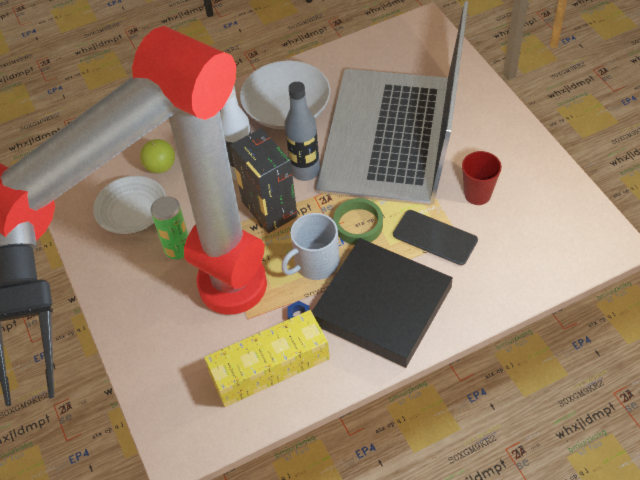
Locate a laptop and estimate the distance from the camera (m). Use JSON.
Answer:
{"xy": [391, 133], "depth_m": 1.848}

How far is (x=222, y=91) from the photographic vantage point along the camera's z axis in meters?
1.243

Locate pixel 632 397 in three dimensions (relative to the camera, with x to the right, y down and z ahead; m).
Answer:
(0.843, 0.425, 2.444)

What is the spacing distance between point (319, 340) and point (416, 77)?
0.694 m

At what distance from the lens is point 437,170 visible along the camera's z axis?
5.450 ft

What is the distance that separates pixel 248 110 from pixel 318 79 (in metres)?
0.166

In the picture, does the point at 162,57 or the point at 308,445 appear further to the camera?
the point at 308,445

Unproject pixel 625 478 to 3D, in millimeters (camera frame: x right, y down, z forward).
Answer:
(781, 610, 2317)

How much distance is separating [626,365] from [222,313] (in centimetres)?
135.8

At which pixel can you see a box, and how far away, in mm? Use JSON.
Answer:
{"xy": [264, 180], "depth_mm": 1611}

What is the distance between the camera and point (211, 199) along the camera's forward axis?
1.405m

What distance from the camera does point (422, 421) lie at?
2437 mm

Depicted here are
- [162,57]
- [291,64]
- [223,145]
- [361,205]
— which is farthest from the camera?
[291,64]

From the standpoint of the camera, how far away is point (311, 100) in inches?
75.76

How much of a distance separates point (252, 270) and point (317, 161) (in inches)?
12.22

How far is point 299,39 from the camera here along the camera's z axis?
3.333m

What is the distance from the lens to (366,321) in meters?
1.569

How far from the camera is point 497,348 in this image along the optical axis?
255.2 cm

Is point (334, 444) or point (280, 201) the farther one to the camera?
point (334, 444)
